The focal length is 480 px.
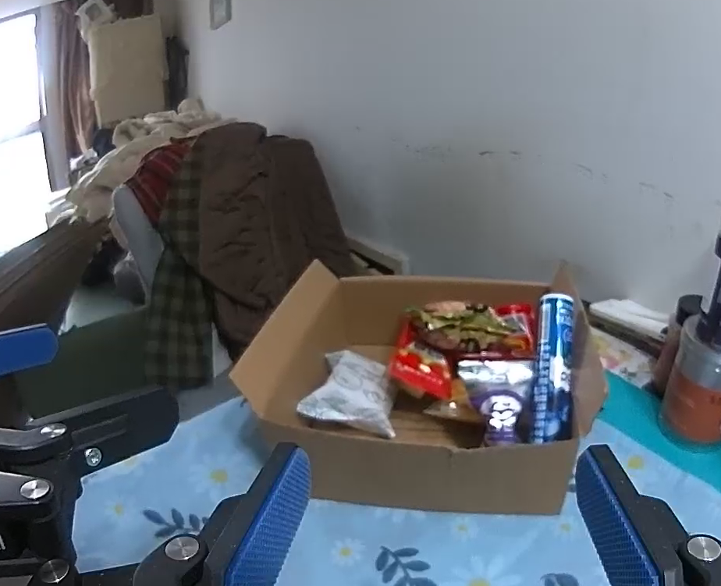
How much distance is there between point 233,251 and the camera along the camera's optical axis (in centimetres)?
90.0

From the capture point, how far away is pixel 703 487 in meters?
0.306

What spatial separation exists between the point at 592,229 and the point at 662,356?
0.823ft

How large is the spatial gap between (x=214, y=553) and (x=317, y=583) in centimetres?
26.6

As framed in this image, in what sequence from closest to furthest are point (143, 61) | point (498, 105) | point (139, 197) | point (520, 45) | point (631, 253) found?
point (631, 253) → point (520, 45) → point (498, 105) → point (139, 197) → point (143, 61)

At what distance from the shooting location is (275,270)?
96.0 centimetres

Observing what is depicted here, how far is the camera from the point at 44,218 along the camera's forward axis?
2.746 m

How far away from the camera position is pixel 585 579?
0.264m

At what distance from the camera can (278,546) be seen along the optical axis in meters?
0.097

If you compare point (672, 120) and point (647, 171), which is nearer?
point (672, 120)

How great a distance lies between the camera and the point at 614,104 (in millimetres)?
540

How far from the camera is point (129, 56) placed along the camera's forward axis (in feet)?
8.115

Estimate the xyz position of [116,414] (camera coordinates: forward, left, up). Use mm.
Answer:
(122, 71, -33)

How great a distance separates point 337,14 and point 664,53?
0.846 meters

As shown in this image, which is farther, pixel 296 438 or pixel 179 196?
pixel 179 196

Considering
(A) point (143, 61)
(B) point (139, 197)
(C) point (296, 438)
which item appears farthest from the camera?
(A) point (143, 61)

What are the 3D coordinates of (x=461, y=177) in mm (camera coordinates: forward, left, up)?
(849, -180, 213)

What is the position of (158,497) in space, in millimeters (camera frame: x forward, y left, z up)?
(363, 181, -169)

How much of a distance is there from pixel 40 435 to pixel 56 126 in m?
3.572

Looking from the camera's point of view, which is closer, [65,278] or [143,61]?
[65,278]

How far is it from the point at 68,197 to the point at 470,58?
1.745m

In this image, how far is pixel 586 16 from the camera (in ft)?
1.735

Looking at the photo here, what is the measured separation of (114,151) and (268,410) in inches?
75.92
